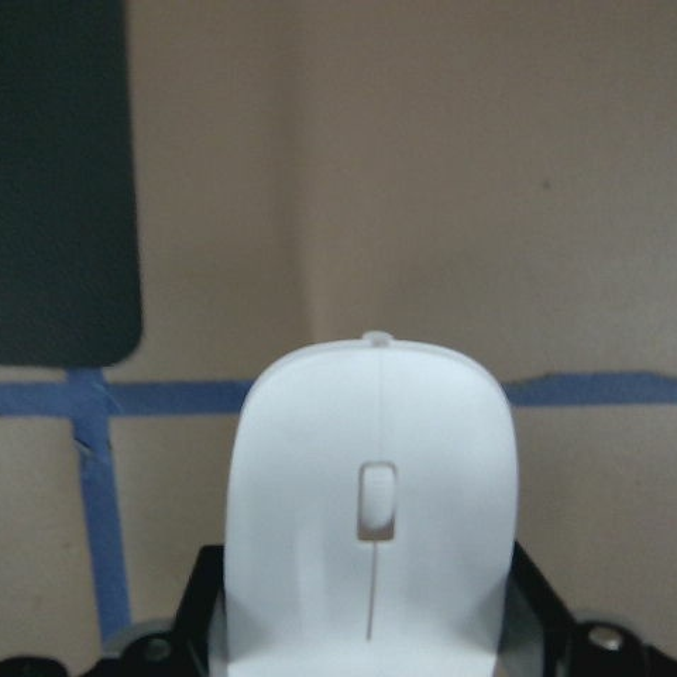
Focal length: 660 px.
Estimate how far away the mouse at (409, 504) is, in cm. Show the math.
Real span ≈ 5.9 cm
Opposite edges: (227, 504), (516, 504)
Apparent span = 516 − 227 = 289 px
Depth = focal length × real span / apparent span = 660 × 5.9 / 289 = 13.5 cm
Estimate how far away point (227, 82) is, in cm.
15.4
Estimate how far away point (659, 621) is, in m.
0.21
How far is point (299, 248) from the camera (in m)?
0.17
